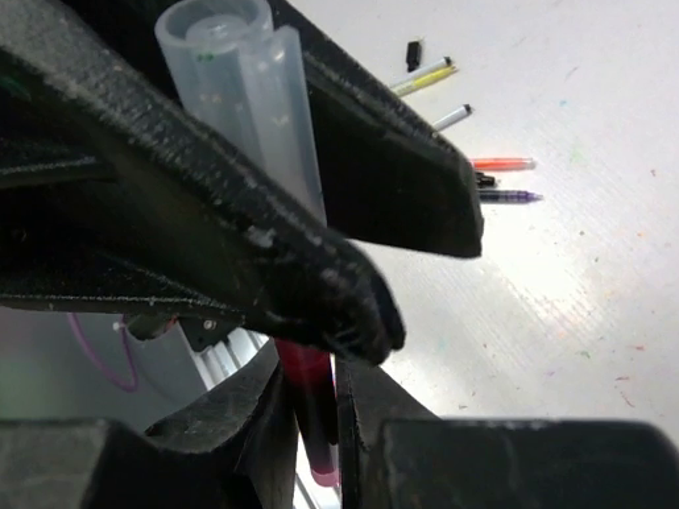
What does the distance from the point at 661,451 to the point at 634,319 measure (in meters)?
0.430

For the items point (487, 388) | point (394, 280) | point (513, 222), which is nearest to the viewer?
point (487, 388)

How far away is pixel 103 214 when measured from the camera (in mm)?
73

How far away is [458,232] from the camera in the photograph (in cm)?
6.1

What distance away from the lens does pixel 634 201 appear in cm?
43.2

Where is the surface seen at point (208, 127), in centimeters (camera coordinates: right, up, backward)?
(-1.3, 1.3, -5.2)

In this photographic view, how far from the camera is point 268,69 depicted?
5.0 centimetres

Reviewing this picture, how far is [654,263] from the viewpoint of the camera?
0.412 m

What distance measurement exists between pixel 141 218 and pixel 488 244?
17.27 inches

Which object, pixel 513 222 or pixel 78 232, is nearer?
pixel 78 232

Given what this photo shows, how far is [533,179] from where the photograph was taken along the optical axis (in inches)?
18.62

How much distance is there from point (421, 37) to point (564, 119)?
0.621 feet

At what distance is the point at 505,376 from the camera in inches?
17.03

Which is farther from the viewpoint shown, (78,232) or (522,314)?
(522,314)

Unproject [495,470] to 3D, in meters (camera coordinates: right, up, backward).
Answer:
(0.010, -0.014, -0.032)

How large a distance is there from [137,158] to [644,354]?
0.438m

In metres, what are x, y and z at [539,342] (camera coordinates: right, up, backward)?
(0.167, -0.073, -0.430)

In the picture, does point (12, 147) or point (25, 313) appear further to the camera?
point (25, 313)

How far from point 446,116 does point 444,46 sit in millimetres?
89

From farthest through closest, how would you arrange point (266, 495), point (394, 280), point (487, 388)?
point (394, 280) → point (487, 388) → point (266, 495)

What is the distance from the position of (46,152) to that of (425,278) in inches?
17.33

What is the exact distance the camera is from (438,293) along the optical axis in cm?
47.8

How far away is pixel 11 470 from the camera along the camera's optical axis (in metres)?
0.032
